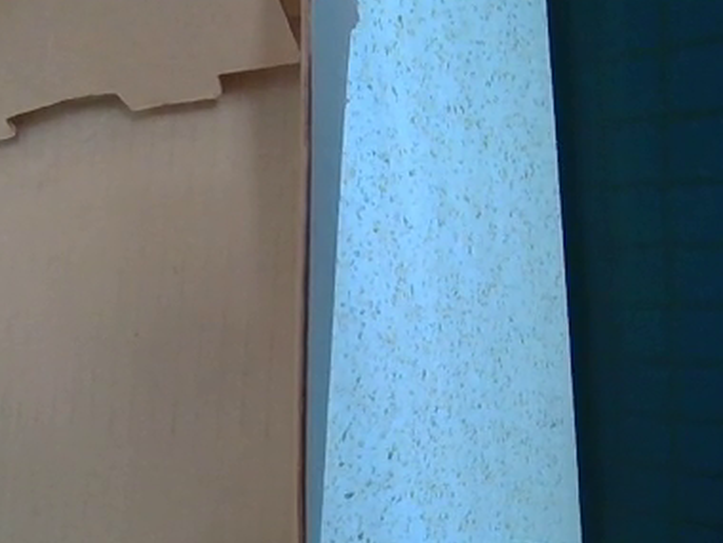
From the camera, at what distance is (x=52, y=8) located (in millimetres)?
112

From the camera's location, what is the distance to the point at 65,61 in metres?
0.12

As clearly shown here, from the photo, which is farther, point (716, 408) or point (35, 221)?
point (716, 408)

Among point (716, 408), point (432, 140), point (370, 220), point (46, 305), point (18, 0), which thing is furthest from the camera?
point (716, 408)

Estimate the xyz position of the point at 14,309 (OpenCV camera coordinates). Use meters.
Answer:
(-0.065, 0.007, 0.133)

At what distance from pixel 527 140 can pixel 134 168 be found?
0.33 meters

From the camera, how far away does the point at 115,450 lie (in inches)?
5.01

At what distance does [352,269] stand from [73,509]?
6.85 inches

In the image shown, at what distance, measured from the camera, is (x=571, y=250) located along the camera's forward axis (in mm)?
499

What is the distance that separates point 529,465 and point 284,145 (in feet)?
1.17

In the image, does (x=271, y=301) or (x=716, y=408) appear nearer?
(x=271, y=301)

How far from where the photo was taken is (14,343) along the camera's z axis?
0.13 m

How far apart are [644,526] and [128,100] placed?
1.639 feet

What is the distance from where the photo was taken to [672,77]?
1.470ft

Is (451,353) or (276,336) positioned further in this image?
(451,353)

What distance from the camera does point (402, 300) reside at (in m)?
0.32

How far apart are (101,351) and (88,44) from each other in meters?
0.05

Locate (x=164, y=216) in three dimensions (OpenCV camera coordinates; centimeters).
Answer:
(-3.5, -1.0, 13.1)

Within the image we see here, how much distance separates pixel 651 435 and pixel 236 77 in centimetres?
45.0

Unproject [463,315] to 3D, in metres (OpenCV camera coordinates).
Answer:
(0.049, 0.022, 0.367)

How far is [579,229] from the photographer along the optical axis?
0.49 m

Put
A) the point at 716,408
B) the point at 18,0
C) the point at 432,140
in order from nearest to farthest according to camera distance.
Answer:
the point at 18,0 < the point at 432,140 < the point at 716,408

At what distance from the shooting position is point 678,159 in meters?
0.46
